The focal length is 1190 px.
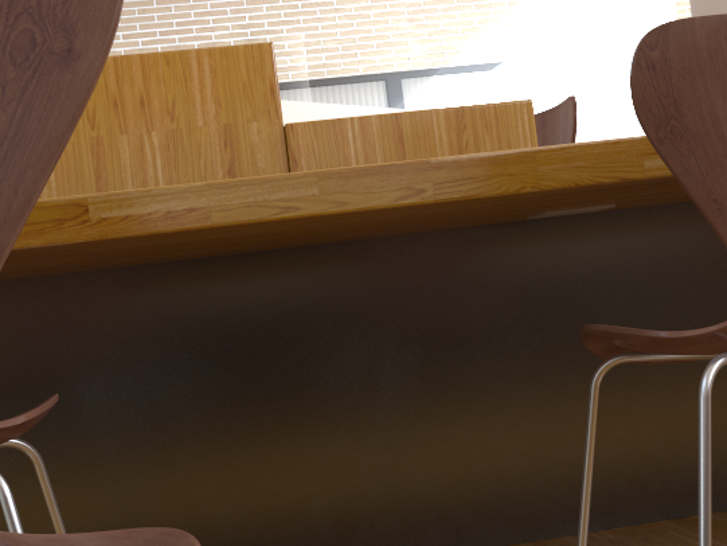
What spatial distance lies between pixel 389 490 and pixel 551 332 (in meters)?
0.39

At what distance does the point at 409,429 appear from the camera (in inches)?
80.0

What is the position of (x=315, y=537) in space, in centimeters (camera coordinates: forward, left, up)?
(200, 8, -45)

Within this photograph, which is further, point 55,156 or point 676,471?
point 676,471

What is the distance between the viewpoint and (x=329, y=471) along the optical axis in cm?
201

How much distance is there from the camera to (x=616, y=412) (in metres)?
2.10

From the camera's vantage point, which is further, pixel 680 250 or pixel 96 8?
pixel 680 250

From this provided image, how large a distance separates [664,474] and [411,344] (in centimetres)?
51

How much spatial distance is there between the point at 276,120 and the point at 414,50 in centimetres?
483

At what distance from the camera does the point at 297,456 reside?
6.55 ft

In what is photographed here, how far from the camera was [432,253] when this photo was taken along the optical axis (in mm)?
2049

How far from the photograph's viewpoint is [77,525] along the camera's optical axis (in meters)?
1.93

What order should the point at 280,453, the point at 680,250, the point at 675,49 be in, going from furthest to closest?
the point at 680,250, the point at 280,453, the point at 675,49

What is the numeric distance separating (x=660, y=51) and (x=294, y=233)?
23.2 inches

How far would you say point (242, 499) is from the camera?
198 centimetres

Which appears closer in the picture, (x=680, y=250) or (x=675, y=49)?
(x=675, y=49)

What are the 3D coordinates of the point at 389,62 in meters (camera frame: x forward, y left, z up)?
(6.92, -0.15, 1.21)

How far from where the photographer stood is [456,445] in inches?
80.6

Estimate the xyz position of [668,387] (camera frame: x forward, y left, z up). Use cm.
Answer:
(212, -54, -20)

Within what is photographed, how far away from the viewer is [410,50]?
22.8 feet

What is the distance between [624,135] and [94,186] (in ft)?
16.9

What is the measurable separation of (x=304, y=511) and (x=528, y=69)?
5.42m

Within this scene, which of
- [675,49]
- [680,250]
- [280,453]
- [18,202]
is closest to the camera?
[18,202]
